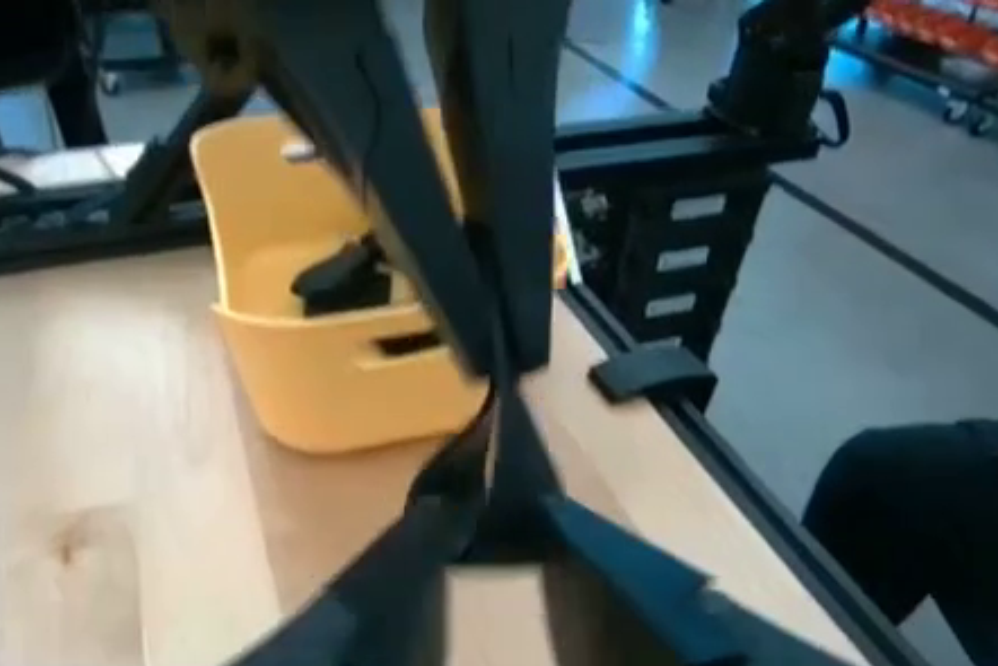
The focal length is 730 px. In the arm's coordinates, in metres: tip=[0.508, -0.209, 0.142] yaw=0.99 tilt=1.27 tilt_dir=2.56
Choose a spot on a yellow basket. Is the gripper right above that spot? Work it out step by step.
Yellow basket: at (344, 398)
Going straight down, the gripper lands at: (495, 541)
Gap right in the image ≈ -0.043 m
Gap up in the image ≈ 0.157 m
Image right, in the arm's axes = (cos(yaw), sin(yaw)) = (cos(0.99), sin(0.99)) = (0.549, 0.836)
Image up, in the arm's axes = (-sin(yaw), cos(yaw)) = (-0.836, 0.549)
Move = gap right × image right + gap up × image up = -0.043 × (0.549, 0.836) + 0.157 × (-0.836, 0.549) = (-0.155, 0.050) m
Target = tip + move = (0.508, -0.209) + (-0.155, 0.050) = (0.353, -0.159) m
Distance to move = √((-0.155)² + 0.050²) = 0.163 m
Lined up (within 0.02 m)? 0.163 ≥ 0.02, so no
